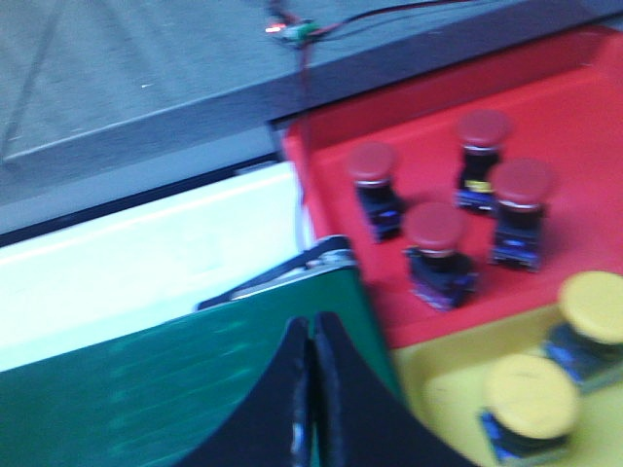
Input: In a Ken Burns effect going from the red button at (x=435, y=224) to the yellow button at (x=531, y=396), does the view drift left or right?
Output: Right
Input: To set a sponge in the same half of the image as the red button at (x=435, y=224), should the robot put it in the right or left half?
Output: Right
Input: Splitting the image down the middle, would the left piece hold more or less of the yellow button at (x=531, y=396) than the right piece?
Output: Less
